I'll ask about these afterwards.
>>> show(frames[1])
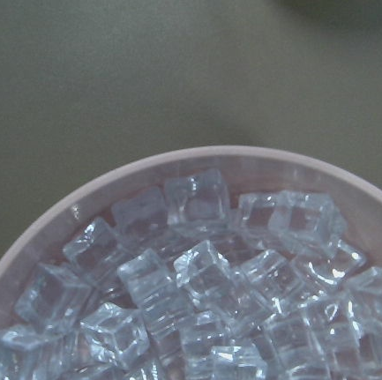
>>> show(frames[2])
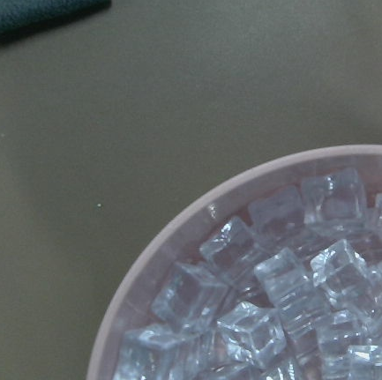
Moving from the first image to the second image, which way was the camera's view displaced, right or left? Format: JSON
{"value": "left"}
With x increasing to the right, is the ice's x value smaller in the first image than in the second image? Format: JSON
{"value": "yes"}
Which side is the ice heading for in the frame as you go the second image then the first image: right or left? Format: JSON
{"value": "left"}
